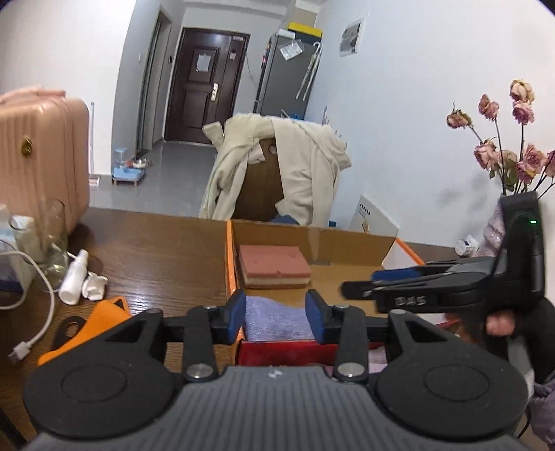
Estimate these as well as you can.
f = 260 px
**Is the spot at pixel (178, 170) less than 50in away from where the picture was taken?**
No

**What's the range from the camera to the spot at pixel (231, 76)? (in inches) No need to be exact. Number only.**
150

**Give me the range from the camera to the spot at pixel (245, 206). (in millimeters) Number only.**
1035

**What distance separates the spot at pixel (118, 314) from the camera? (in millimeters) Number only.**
234

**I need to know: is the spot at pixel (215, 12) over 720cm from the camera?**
No

